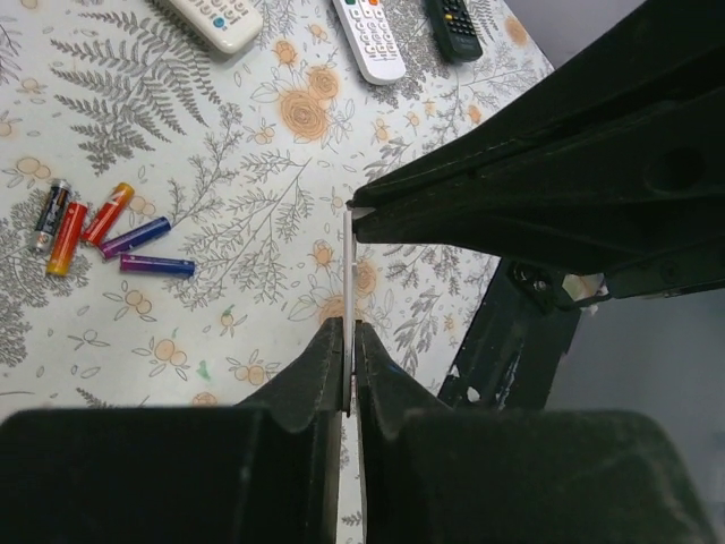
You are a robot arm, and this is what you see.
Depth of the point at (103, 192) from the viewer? Around 0.273 m.
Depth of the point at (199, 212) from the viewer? Around 0.302 m.
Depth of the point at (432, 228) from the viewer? Around 0.127 m.
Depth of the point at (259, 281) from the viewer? Around 0.314 m.
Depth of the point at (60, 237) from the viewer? Around 0.247 m.
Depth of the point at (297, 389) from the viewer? Around 0.087 m.
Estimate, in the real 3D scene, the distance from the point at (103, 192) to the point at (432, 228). Somewhere around 0.232 m.
